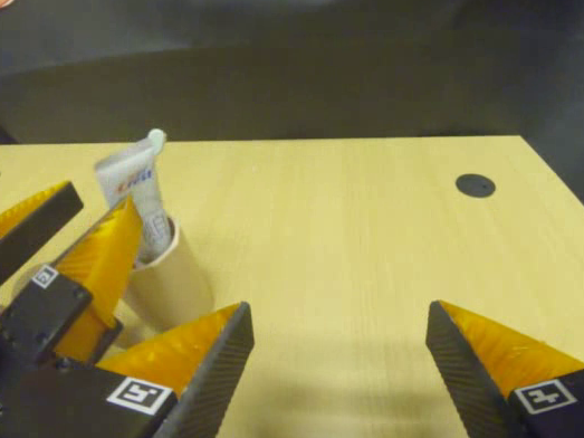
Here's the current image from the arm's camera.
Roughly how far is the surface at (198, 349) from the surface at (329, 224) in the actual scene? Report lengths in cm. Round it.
26 centimetres
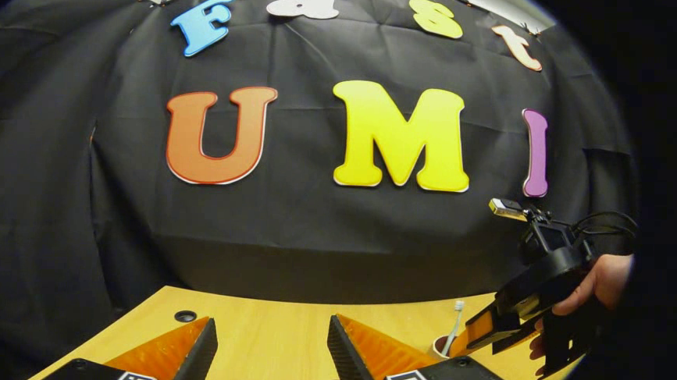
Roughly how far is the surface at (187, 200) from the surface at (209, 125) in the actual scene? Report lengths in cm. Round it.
21 centimetres
